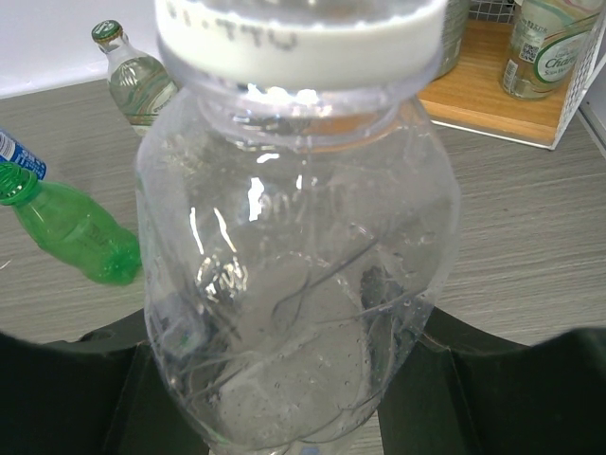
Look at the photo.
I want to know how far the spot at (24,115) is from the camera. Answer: 22.6 in
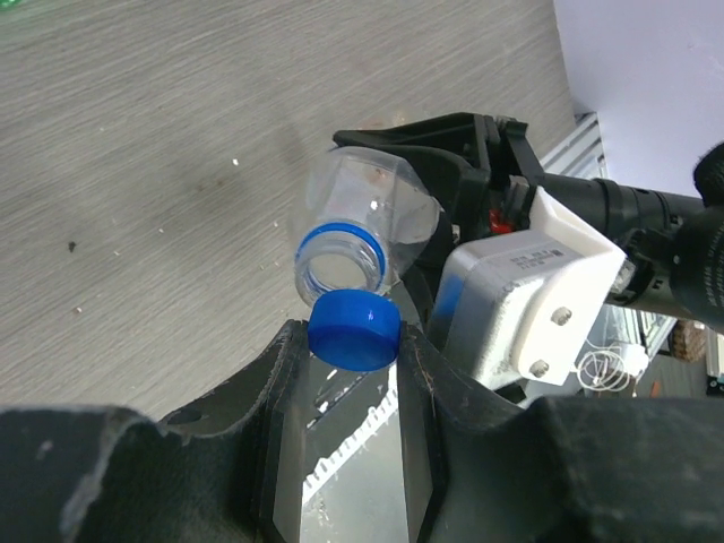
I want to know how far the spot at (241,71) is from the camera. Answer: 13.9 in
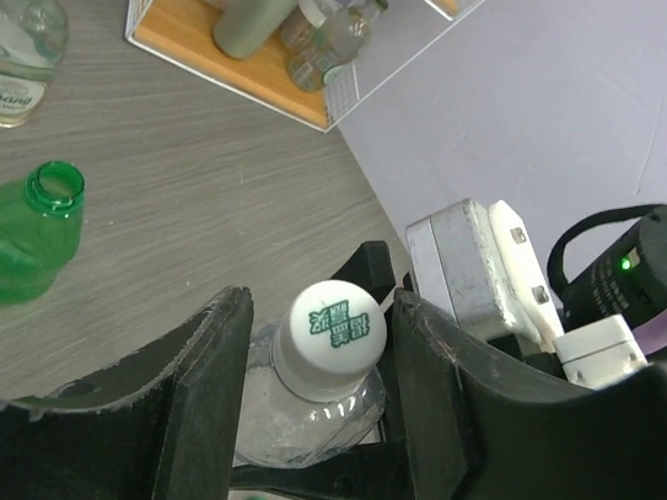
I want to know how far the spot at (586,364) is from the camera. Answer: 4.8 in
